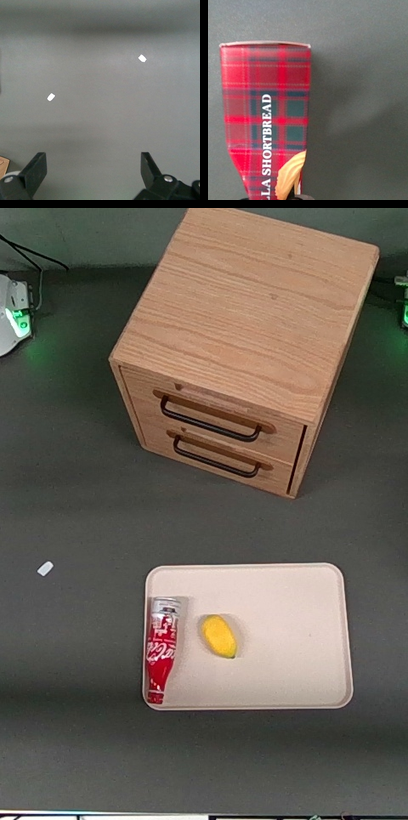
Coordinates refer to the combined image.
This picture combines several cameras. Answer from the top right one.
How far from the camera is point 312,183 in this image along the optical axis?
217 millimetres

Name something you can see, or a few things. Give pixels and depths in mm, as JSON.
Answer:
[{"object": "red cookie box", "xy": [265, 109], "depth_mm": 99}]

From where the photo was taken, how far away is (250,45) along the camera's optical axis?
0.094m

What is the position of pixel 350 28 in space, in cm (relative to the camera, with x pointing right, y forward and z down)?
(3.5, 19.5, -6.0)

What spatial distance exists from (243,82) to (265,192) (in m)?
0.054

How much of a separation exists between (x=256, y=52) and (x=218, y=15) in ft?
0.402

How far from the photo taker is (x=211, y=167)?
21.2 cm

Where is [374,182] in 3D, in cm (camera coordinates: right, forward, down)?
(6.5, 21.8, 8.1)

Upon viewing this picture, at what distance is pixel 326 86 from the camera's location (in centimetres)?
20.2

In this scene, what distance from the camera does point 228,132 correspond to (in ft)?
0.330

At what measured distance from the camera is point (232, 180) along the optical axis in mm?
214

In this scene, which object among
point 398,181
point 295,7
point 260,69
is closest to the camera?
point 260,69

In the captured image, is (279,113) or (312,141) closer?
(279,113)

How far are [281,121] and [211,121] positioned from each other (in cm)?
13.2

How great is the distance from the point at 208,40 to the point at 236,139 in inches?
5.07

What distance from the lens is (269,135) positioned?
0.333 ft

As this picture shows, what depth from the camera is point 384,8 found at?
194mm
